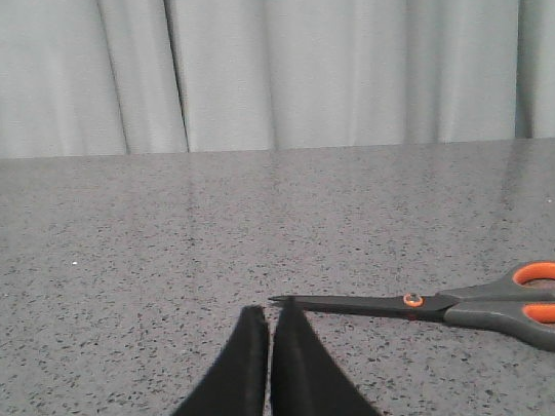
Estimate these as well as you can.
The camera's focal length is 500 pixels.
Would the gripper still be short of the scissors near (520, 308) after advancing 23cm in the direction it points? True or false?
false
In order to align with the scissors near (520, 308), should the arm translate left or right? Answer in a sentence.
To center on the scissors near (520, 308), the arm must translate right.
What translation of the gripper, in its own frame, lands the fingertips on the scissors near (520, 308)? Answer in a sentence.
In the gripper's own frame, the offset from the fingertips to the scissors near (520, 308) is 13.4cm to the right, 7.8cm down and 13.4cm forward.
